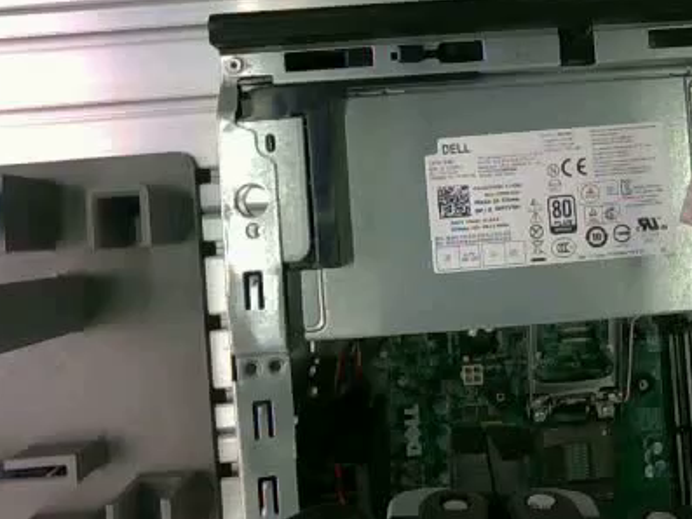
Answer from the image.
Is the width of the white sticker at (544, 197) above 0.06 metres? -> no
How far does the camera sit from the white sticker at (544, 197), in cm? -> 22.0 centimetres
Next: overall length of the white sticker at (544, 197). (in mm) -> 76 millimetres
